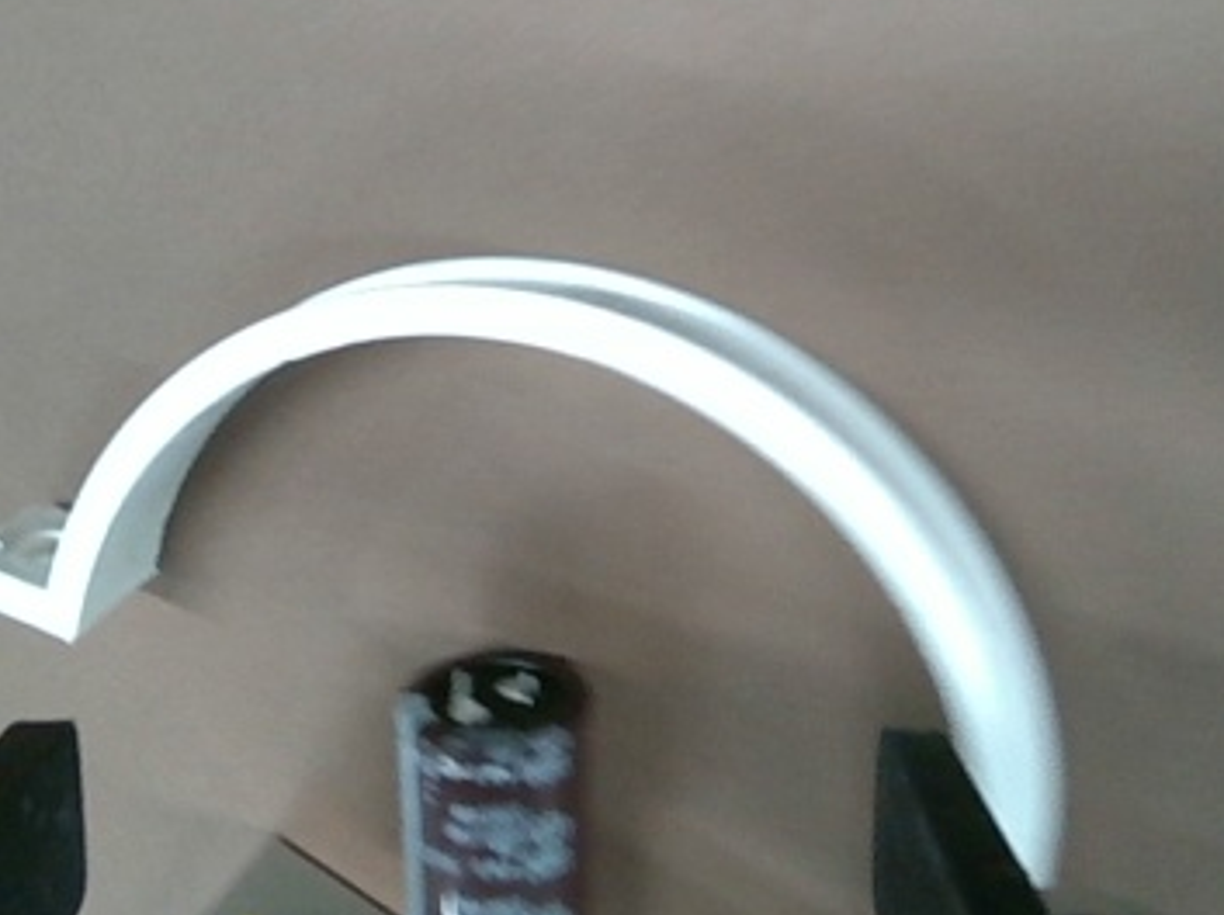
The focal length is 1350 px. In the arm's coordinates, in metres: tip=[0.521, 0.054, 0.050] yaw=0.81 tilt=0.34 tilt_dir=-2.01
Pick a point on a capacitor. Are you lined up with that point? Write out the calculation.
Capacitor: pixel (501, 816)
Where the gripper would land: (609, 609)
Offset right in the picture ≈ -0.010 m
Offset up in the picture ≈ -0.025 m
Picture right, in the arm's axes = (cos(yaw), sin(yaw)) = (cos(0.81), sin(0.81)) = (0.689, 0.724)
Picture up, in the arm's axes = (-sin(yaw), cos(yaw)) = (-0.724, 0.689)
Move = offset right × picture right + offset up × picture up = -0.010 × (0.689, 0.724) + (-0.025) × (-0.724, 0.689) = (0.011, -0.024) m
Goal = tip + move = (0.521, 0.054) + (0.011, -0.024) = (0.532, 0.030) m
Length of the move = √(0.011² + (-0.024)²) = 0.026 m
Lined up (within 0.02 m)? 0.026 ≥ 0.02, so no
